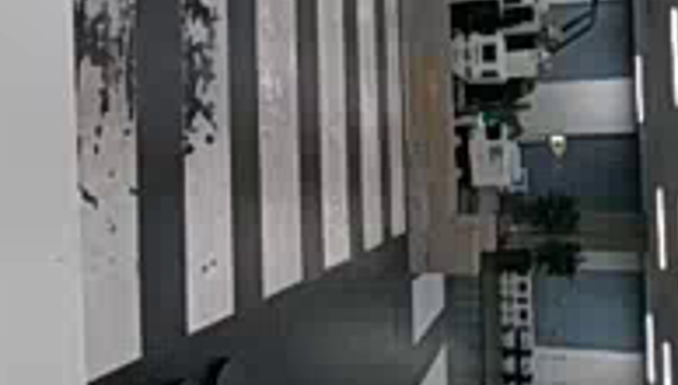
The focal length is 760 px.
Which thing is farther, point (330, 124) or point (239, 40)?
point (330, 124)

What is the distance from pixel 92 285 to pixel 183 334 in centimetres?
59.4

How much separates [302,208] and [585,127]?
11.19 metres

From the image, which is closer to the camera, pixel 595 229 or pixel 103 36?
pixel 103 36

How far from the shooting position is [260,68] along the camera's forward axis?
3.30 meters

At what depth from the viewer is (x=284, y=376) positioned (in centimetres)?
356.9

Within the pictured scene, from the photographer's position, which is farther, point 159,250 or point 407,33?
point 407,33

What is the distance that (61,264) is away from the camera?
674mm

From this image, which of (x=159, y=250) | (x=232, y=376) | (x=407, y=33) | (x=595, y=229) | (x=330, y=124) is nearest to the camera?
(x=159, y=250)

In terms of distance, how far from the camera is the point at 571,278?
1439.7 centimetres

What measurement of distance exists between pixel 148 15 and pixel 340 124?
2.32 metres

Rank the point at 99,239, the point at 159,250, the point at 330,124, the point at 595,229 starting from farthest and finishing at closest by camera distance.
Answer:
the point at 595,229
the point at 330,124
the point at 159,250
the point at 99,239

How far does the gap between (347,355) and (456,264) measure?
7.222 ft

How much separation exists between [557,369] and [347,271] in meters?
10.90

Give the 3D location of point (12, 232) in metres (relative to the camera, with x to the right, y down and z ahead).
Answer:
(-0.275, 0.035, 0.607)

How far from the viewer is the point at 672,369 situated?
11.35m

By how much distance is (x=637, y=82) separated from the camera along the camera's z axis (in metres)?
13.81

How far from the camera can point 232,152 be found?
9.766 ft

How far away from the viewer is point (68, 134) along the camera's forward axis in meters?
0.69

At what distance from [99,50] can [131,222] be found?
1.720 ft

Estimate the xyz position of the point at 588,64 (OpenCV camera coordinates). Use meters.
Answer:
(4.237, -2.250, 14.021)

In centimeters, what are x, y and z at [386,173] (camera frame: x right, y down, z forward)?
(32.0, -15.0, 579.9)

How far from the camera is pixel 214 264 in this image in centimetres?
282.0
